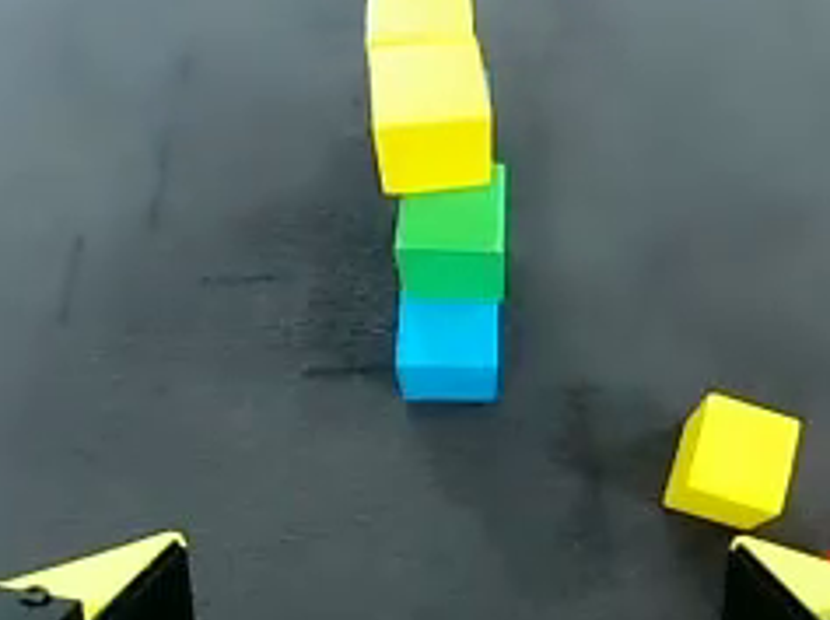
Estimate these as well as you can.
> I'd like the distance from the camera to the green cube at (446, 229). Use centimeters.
20.3 centimeters from the camera.
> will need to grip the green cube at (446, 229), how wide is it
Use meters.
Approximately 0.030 meters.
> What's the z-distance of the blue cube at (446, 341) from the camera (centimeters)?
Looks like 21.8 centimeters.
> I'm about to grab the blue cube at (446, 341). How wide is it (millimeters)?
I'd say 30 millimeters.
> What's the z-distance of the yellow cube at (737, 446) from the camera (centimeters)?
Roughly 20.1 centimeters.
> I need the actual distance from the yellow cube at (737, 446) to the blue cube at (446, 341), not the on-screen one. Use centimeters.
Looks like 9.2 centimeters.
